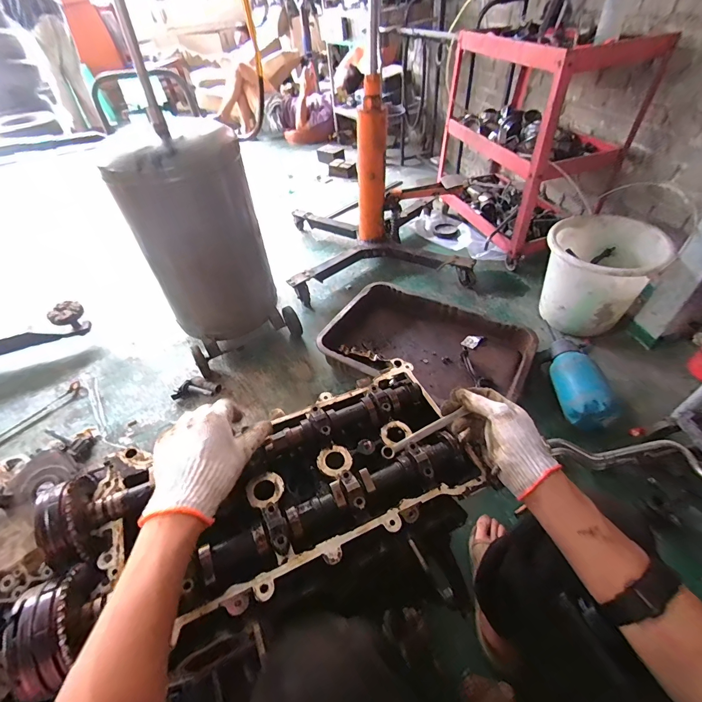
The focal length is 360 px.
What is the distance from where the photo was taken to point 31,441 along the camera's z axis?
1.095 metres

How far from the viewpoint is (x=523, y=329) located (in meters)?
1.245

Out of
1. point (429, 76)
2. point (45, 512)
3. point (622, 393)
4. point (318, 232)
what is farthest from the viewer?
point (429, 76)

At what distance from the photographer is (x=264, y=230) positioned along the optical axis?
7.665ft

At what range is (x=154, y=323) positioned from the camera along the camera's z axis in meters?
1.447

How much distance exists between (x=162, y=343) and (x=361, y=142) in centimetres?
111.4

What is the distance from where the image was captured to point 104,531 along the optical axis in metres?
0.365

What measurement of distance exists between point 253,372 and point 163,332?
47.4 cm

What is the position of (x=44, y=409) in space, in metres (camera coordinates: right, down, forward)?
(-1.016, 0.193, 1.179)

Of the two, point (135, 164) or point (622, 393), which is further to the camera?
point (622, 393)

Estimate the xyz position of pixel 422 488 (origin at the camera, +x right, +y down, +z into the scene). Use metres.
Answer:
(0.084, 0.160, 0.414)

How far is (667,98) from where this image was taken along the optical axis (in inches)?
46.92

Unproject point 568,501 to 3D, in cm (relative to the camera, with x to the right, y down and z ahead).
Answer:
(23.0, 15.9, 37.6)

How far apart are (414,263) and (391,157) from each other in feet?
4.306

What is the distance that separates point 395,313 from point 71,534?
4.175ft

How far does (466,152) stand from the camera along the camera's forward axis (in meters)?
2.377

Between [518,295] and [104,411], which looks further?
[518,295]

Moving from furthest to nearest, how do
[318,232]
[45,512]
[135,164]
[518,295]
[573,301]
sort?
1. [318,232]
2. [518,295]
3. [573,301]
4. [135,164]
5. [45,512]

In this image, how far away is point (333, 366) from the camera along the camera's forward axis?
1219 mm

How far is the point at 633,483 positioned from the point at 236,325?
1.260 m

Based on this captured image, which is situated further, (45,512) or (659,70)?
(659,70)

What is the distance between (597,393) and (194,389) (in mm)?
1228

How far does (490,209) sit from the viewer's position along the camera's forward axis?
1834 millimetres
